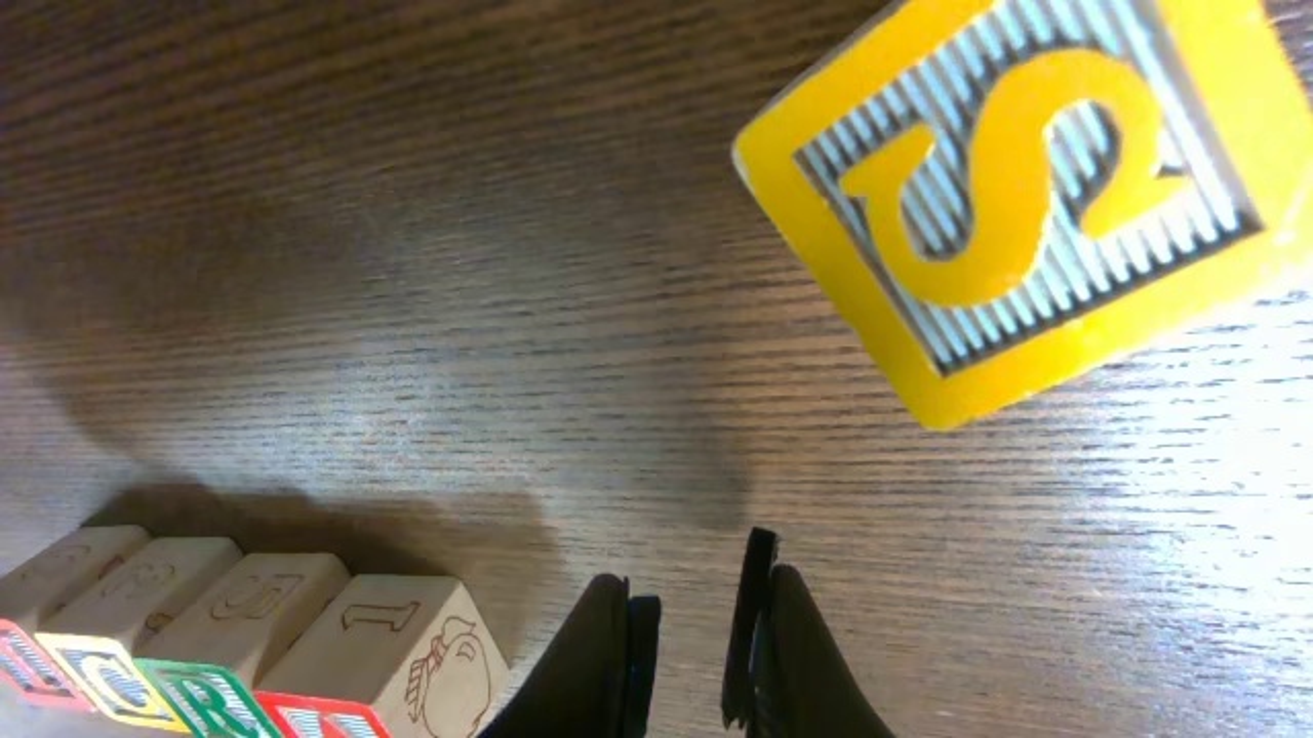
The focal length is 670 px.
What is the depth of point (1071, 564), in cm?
9.5
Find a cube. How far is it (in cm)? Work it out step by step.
Location: (394, 667)
Edges: (286, 656), (501, 656)
Size in the image = 501 - 286 = 215 px
Real size ~ 4.2 cm
Distance from the camera = focal length * real size / size in the image = 670 * 4.2 / 215 = 13.1 cm
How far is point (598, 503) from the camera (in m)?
0.117
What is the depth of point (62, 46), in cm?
10.3
